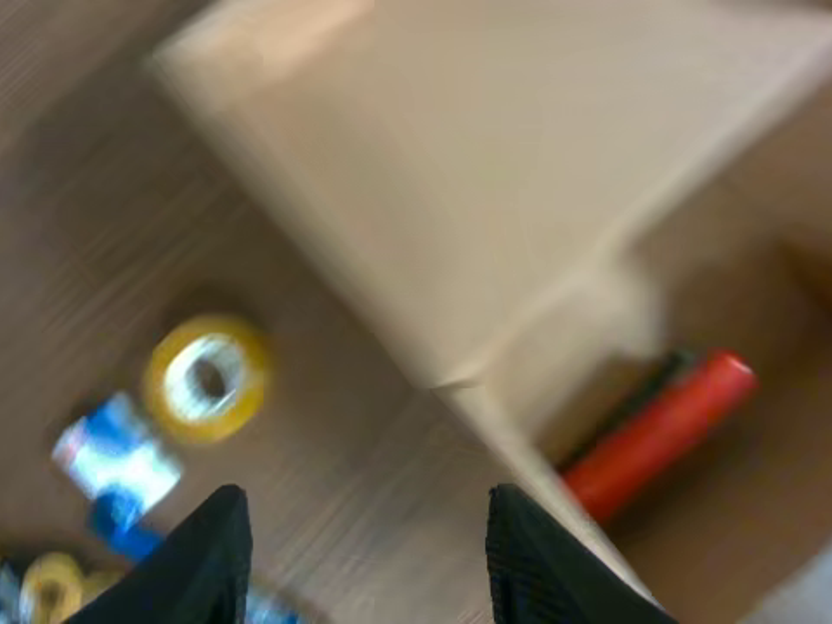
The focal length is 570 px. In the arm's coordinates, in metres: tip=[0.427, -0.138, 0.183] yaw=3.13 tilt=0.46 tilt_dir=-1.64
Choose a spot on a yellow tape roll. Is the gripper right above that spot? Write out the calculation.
Yellow tape roll: at (207, 378)
Where the gripper would land: (362, 381)
Gap right in the image ~ -0.074 m
Gap up in the image ~ 0.002 m
Image right, in the arm's axes = (cos(yaw), sin(yaw)) = (cos(3.13), sin(3.13)) = (-1.000, 0.012)
Image up, in the arm's axes = (-sin(yaw), cos(yaw)) = (-0.012, -1.000)
Move = gap right * image right + gap up * image up = -0.074 * (-1.000, 0.012) + 0.002 * (-0.012, -1.000) = (0.074, -0.003) m
Goal = tip + move = (0.427, -0.138) + (0.074, -0.003) = (0.501, -0.141) m
Length of the move = sqrt(0.074**2 + (-0.003)**2) = 0.074 m
Lined up (within 0.02 m)? 0.074 >= 0.02, so no
